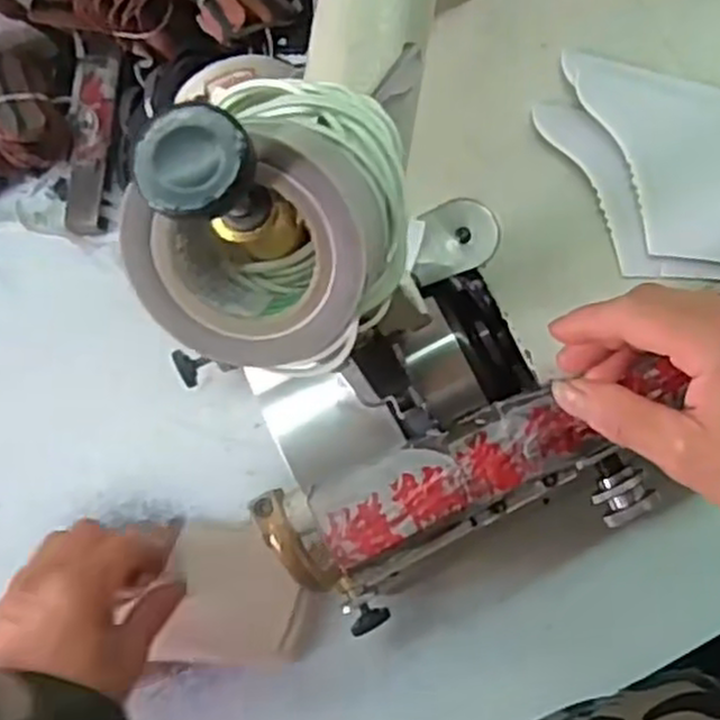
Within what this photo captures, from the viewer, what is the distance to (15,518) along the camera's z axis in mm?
562

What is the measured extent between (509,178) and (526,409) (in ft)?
0.36

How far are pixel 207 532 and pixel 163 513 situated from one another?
0.125ft

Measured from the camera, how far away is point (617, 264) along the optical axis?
1.188ft

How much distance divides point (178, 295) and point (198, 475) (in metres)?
0.35

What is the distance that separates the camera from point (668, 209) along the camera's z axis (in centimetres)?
35.5

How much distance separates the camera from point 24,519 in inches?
22.09

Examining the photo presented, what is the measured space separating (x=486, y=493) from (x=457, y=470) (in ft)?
0.06

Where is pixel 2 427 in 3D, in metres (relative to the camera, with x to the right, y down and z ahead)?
(-0.222, 0.041, 0.571)

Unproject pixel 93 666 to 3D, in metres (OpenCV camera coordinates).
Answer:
(-0.118, 0.141, 0.410)

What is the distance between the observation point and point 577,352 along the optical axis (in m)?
0.34

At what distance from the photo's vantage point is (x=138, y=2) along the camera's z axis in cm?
50.7

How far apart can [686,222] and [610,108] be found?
0.07m

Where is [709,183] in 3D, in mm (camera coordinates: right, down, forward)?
(162, -82, 352)

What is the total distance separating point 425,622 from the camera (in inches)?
19.69

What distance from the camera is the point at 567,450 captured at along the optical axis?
366 millimetres

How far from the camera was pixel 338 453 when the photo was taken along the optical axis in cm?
38.3

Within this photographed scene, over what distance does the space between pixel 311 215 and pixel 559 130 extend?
0.23 meters
